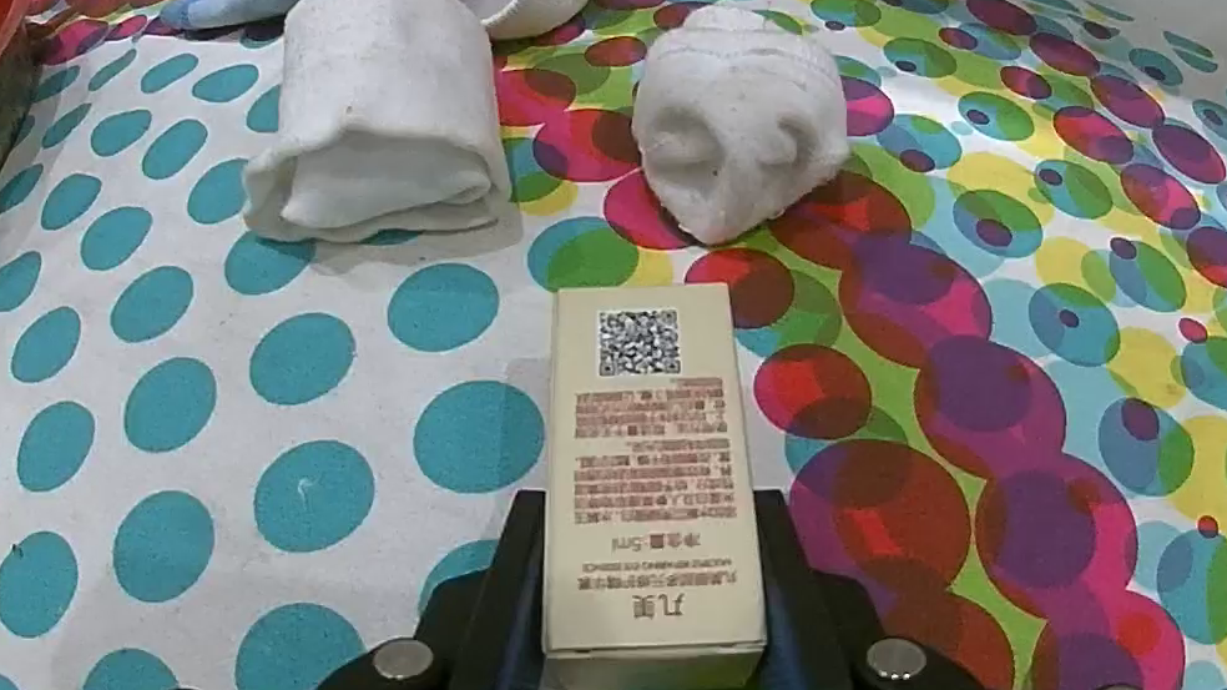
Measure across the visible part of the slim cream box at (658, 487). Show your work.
Real span ≈ 2.8 cm
Edges: (548, 489), (750, 486)
Span in the image = sqrt((750 - 548)^2 + (489 - 486)^2) = 202 px
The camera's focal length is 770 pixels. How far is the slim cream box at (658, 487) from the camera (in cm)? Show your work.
Distance = focal length * real span / span in the image = 770 * 2.8 / 202 = 10.7 cm
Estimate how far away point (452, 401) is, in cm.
14.7
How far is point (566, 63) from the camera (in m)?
0.22
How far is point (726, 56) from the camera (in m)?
0.17
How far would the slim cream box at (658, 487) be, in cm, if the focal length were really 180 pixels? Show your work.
Distance = focal length * real span / span in the image = 180 * 2.8 / 202 = 2.5 cm
